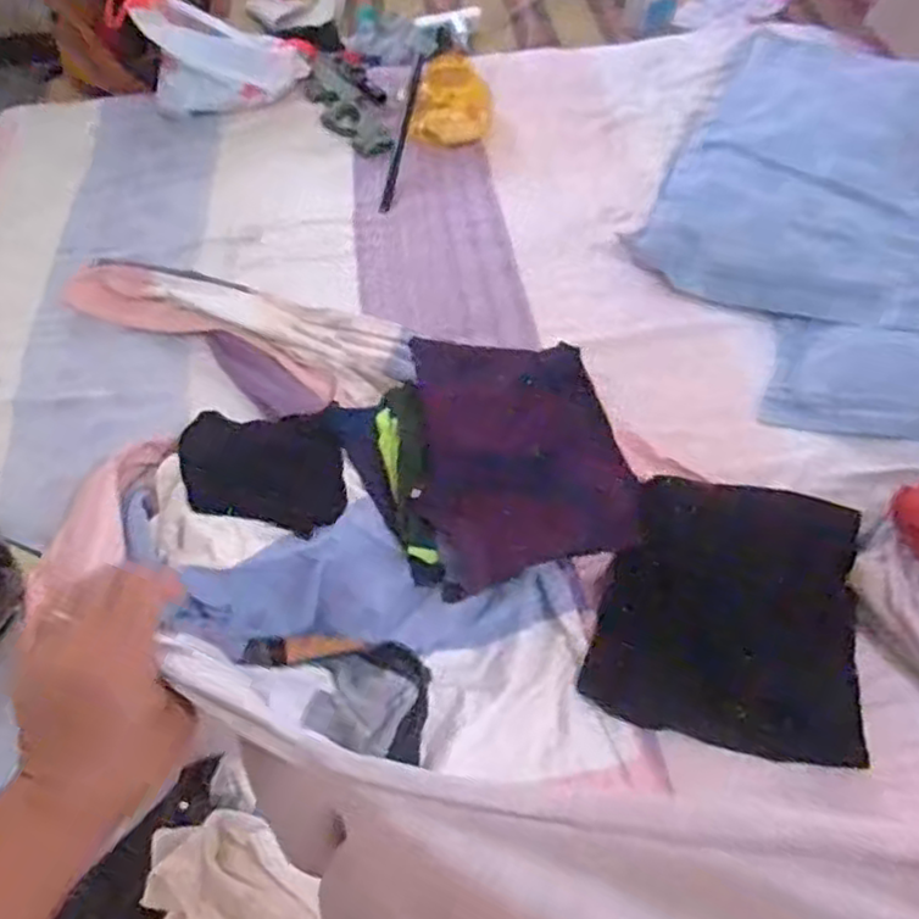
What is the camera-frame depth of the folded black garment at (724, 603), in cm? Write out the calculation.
Edge pixels: (726, 484), (728, 750)
Real size parallel to the image plane ≈ 29.6 cm
Size in the image = √((728 - 726)² + (750 - 484)²) = 266 px
Focal length ≈ 810 px
Depth = focal length · real size / size in the image = 810 · 29.6 / 266 = 90.1 cm
